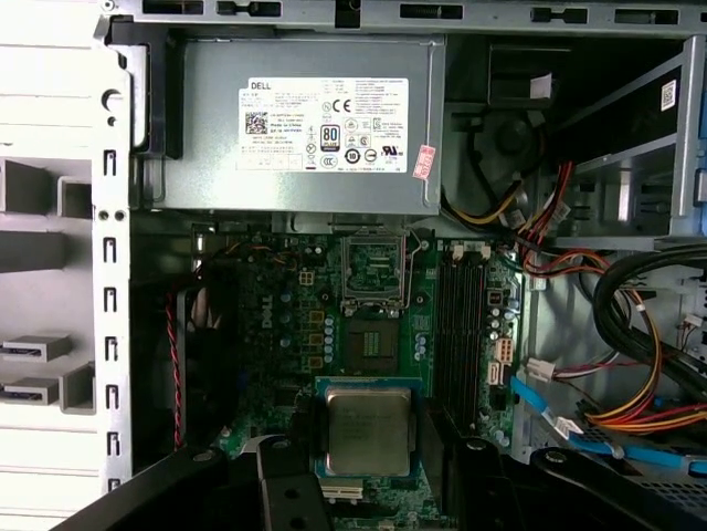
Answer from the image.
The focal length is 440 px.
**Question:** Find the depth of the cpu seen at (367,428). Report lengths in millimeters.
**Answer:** 154 millimeters

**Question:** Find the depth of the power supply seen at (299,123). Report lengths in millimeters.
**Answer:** 201 millimeters

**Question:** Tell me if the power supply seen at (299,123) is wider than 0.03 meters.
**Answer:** yes

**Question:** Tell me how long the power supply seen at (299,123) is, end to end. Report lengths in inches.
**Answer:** 4.7 inches

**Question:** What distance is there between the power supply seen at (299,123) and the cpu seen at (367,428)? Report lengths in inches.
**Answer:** 5.3 inches

